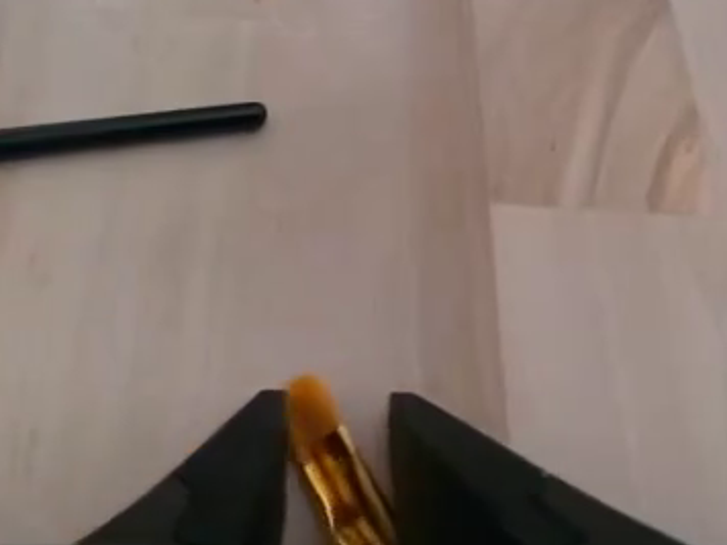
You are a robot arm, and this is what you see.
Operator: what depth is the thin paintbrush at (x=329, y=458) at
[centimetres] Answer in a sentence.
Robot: Relative to the camera, the thin paintbrush at (x=329, y=458) sits at a depth of 10.8 cm.
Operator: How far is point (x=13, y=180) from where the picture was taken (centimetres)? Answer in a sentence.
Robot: Looking through the camera, point (x=13, y=180) is about 12.7 cm away.
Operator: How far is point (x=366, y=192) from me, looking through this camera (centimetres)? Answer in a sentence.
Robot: The distance between the lens and point (x=366, y=192) is 13.6 cm.
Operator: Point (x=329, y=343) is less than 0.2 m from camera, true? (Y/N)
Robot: Y
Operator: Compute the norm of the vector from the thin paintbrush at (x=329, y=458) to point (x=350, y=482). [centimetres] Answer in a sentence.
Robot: Point (x=350, y=482) lies at a distance from the thin paintbrush at (x=329, y=458) of about 0.5 cm.
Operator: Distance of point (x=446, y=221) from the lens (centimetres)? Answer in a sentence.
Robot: In camera coordinates, point (x=446, y=221) has a depth of 13.6 cm.
